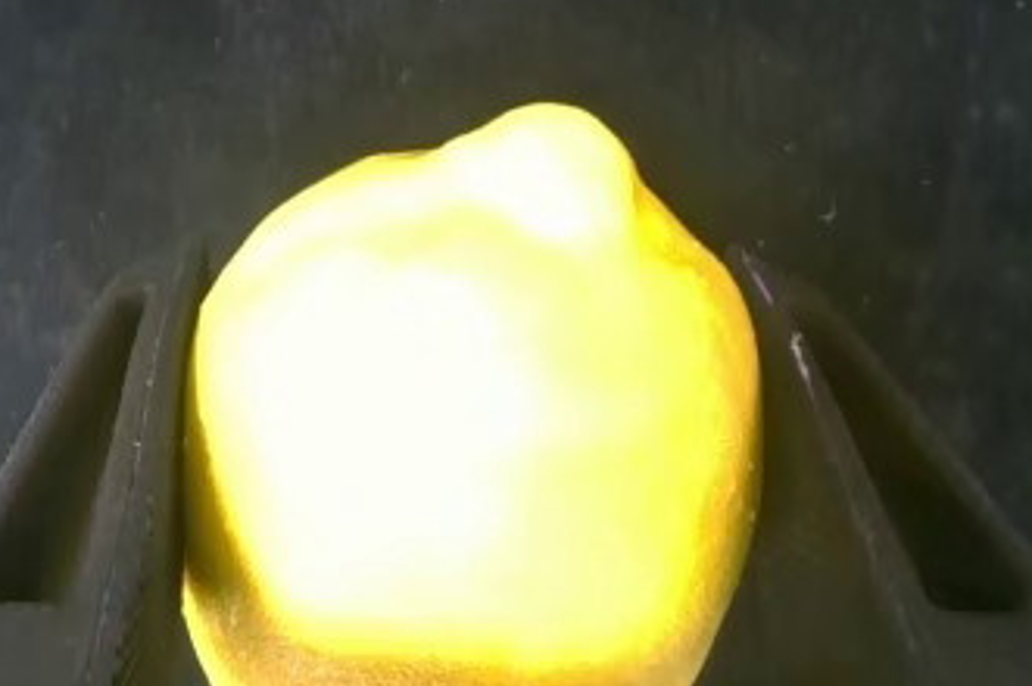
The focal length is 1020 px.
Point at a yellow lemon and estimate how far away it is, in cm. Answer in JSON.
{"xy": [475, 366], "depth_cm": 9.6}
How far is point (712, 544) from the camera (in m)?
0.104
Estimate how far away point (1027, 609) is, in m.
0.087
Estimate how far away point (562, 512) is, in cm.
9.7
